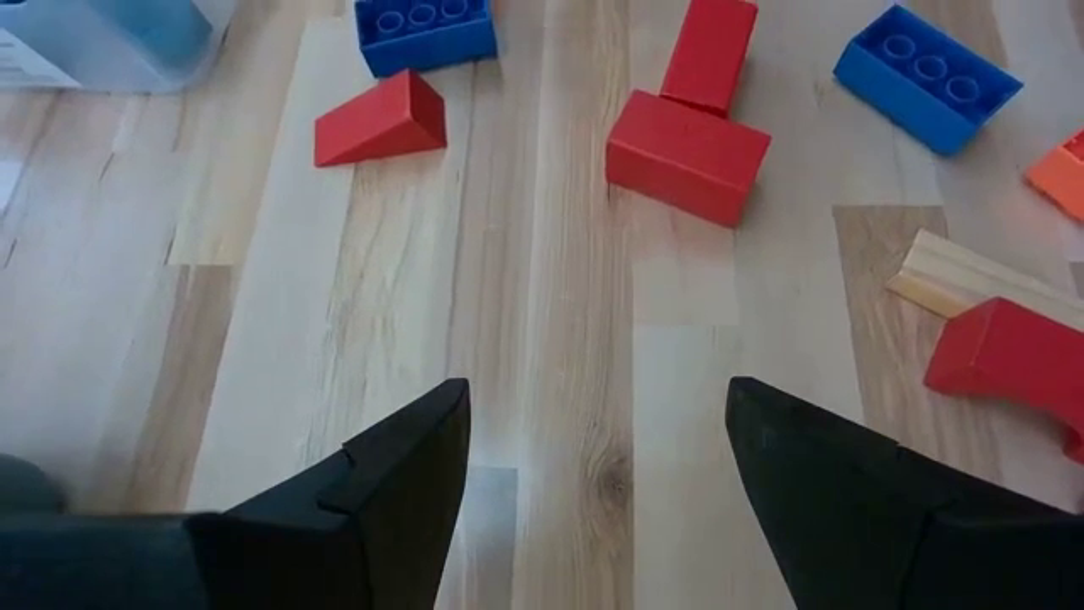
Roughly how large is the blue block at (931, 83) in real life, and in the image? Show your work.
Actual span ≈ 6.3 cm
Endpoints: (860, 33), (984, 121)
Span in pixels = √((984 − 860)² + (121 − 33)²) = 152 px
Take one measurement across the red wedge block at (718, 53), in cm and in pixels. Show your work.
Actual span ≈ 2.9 cm
Endpoints: (677, 41), (742, 61)
Span in pixels = √((742 − 677)² + (61 − 41)²) = 68 px
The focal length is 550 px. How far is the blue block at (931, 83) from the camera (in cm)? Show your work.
Distance = focal length × actual span / span in pixels = 550 × 6.3 / 152 = 22.8 cm
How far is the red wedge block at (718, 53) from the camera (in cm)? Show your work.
Distance = focal length × actual span / span in pixels = 550 × 2.9 / 68 = 23.5 cm
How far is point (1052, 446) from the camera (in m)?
0.199
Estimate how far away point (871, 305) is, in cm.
22.2
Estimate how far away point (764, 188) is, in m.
0.243
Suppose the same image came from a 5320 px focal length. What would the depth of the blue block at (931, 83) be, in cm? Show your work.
Distance = focal length × actual span / span in pixels = 5320 × 6.3 / 152 = 220.5 cm
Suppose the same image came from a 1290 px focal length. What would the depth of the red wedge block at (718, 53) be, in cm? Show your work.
Distance = focal length × actual span / span in pixels = 1290 × 2.9 / 68 = 55.0 cm
